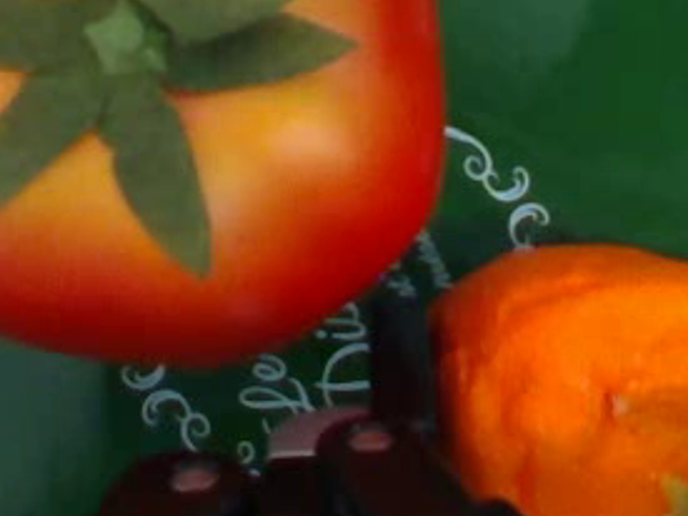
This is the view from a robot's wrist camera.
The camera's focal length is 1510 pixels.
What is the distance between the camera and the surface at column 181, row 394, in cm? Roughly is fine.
About 21 cm.
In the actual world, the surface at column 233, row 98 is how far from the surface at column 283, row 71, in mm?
Roughly 6 mm.
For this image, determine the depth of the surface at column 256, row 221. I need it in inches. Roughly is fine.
That's 6 in.
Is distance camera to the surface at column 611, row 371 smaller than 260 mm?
yes
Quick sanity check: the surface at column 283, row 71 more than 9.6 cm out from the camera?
yes
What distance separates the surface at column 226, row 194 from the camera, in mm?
Depth: 158 mm.
